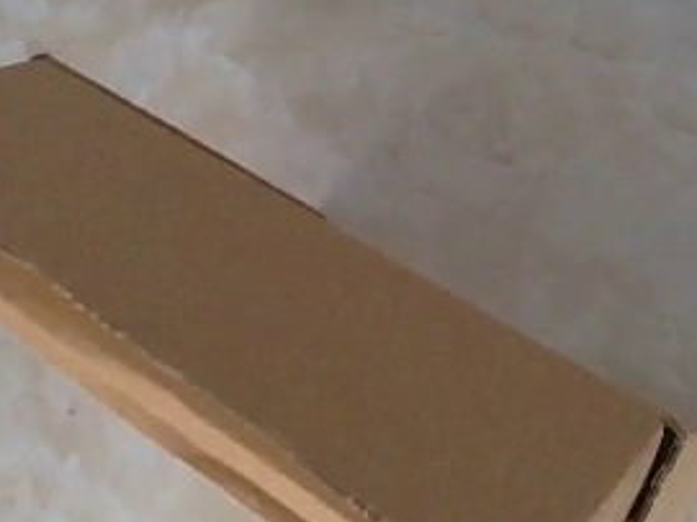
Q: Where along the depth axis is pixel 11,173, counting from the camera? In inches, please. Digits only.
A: 7.3
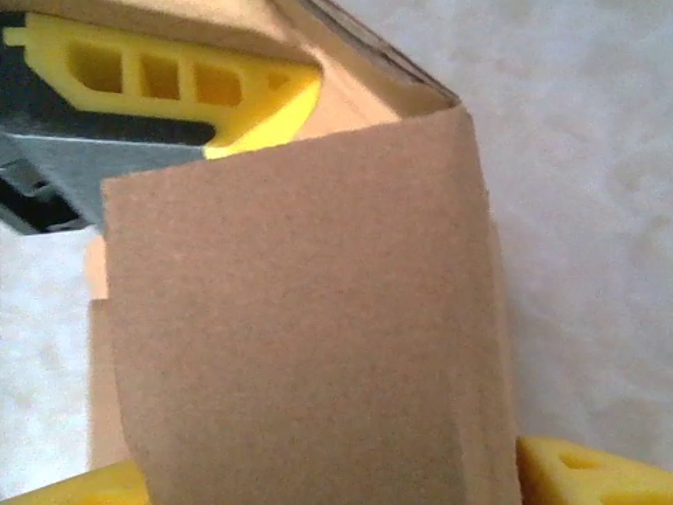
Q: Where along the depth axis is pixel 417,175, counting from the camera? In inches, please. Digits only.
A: 2.4
